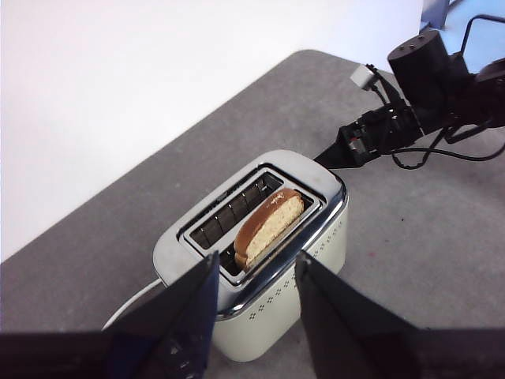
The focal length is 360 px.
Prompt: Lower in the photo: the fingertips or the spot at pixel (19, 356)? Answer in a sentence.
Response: In the photo, the spot at pixel (19, 356) appears lower than the fingertips.

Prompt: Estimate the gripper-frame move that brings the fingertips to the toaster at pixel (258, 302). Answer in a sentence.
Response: Go 1 mm left, 184 mm down and 223 mm forward.

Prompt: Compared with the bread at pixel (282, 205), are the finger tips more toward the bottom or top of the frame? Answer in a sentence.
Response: The finger tips are closer to the bottom edge than the bread at pixel (282, 205).

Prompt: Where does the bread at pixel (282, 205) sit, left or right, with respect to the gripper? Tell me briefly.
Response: Hmm, right.

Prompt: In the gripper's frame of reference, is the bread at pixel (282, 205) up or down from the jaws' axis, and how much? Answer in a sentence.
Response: The gripper's vertical error to the bread at pixel (282, 205), expressed in its own frame, is 95 mm down.

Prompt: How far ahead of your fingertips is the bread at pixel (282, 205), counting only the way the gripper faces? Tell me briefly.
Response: 286 mm ahead.

